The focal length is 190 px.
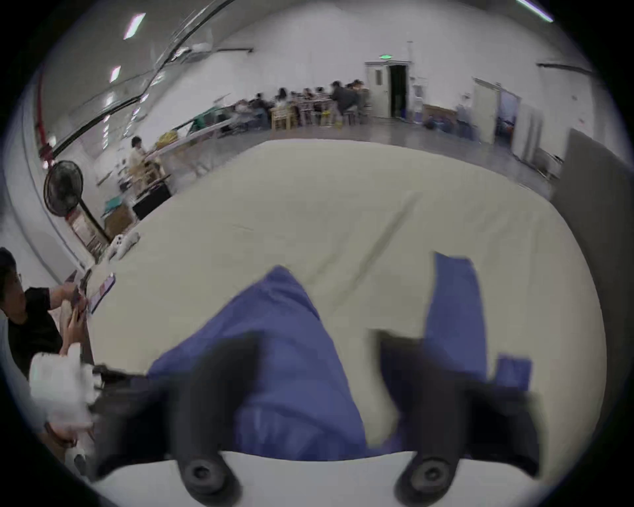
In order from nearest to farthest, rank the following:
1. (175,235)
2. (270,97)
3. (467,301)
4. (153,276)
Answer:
(467,301)
(153,276)
(175,235)
(270,97)

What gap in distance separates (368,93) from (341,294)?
18.172 feet

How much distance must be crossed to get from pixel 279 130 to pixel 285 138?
1353 mm

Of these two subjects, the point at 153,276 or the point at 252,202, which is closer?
the point at 153,276

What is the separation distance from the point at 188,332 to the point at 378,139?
152.16 inches

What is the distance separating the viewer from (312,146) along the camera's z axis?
953 millimetres

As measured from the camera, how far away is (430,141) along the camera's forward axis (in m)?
3.14

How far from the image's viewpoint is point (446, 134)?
382.5cm

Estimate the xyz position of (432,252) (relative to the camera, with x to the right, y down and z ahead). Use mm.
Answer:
(233, -3, 335)

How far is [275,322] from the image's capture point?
26.8cm

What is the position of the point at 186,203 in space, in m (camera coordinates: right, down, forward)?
(-0.551, -0.212, 0.654)

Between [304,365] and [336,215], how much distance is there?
337 millimetres

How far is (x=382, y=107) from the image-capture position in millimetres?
4901

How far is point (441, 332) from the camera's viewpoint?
221mm

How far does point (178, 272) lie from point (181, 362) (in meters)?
0.23

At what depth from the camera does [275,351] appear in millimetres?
234

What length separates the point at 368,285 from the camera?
305mm

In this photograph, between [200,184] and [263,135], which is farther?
[263,135]

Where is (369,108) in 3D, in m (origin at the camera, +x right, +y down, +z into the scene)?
(1.583, -4.428, 4.445)

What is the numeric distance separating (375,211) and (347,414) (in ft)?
1.38

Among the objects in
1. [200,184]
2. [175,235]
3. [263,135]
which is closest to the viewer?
[175,235]

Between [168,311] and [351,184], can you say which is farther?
[351,184]

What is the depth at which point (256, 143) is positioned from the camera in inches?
146.47
